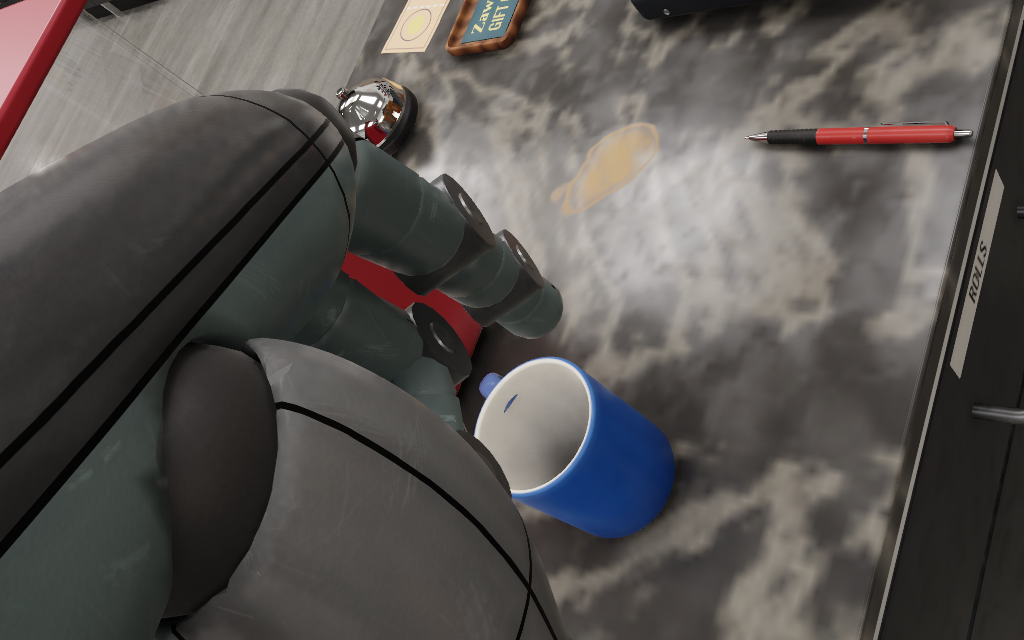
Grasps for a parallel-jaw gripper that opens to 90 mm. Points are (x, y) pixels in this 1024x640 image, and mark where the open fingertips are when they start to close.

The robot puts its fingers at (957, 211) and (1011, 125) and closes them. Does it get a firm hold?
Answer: No

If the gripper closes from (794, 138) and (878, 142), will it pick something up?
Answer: No

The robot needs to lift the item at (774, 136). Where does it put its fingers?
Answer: [[847, 161], [861, 118]]

